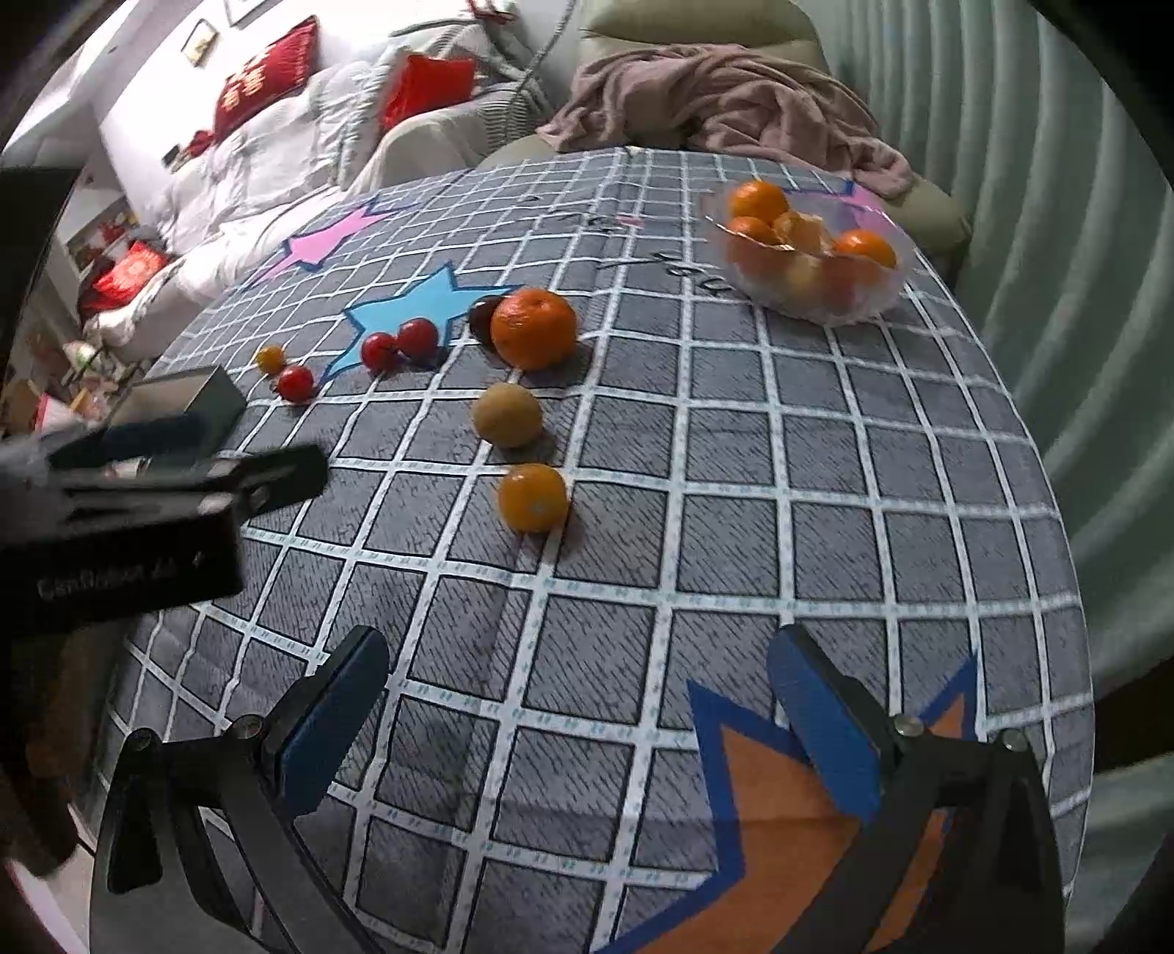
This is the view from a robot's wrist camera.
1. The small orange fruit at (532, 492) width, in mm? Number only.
23
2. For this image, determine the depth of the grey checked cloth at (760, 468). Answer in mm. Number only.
157
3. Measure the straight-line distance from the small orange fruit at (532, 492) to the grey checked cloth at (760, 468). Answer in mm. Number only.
84
